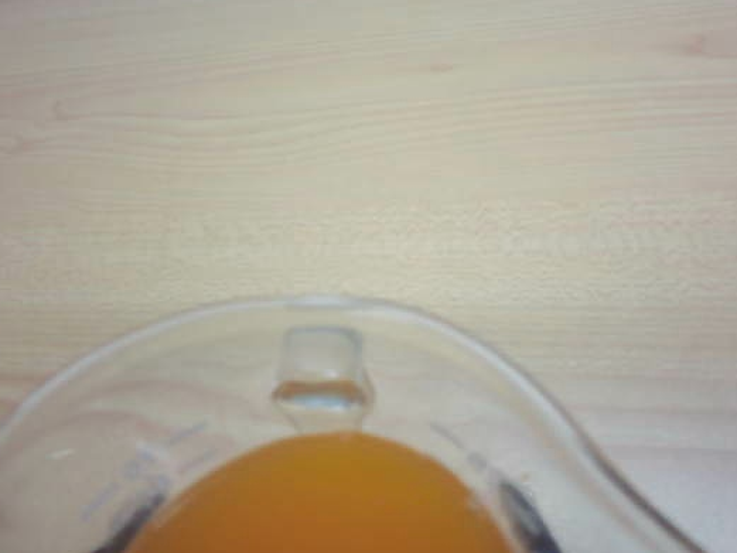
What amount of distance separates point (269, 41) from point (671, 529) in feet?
0.850

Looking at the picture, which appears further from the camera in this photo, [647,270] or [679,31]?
[679,31]

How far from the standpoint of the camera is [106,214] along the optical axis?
21.3cm

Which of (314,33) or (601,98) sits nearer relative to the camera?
(601,98)

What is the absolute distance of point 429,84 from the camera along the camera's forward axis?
24.0 centimetres

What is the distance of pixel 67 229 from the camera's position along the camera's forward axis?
8.28 inches

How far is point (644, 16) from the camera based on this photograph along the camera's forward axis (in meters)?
0.251

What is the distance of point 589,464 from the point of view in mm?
123

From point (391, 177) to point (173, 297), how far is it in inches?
2.91

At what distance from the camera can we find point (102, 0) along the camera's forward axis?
0.382m

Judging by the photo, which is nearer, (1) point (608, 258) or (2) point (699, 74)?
(1) point (608, 258)

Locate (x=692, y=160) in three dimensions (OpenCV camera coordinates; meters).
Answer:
(0.093, -0.033, 0.180)

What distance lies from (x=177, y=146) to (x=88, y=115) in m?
0.059

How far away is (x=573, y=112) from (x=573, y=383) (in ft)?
0.362

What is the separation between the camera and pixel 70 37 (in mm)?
345

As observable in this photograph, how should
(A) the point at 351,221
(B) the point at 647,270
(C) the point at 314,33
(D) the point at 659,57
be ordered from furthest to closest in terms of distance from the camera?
1. (C) the point at 314,33
2. (D) the point at 659,57
3. (A) the point at 351,221
4. (B) the point at 647,270

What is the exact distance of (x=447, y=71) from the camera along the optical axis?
0.245m

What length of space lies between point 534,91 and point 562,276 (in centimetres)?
9.4

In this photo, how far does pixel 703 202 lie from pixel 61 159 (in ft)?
0.722

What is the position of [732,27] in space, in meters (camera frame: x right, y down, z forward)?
(0.135, -0.093, 0.232)

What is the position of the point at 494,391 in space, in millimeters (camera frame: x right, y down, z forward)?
(27, 25, 140)

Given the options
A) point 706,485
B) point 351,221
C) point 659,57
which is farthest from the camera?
point 659,57

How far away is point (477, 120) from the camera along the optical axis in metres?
0.216
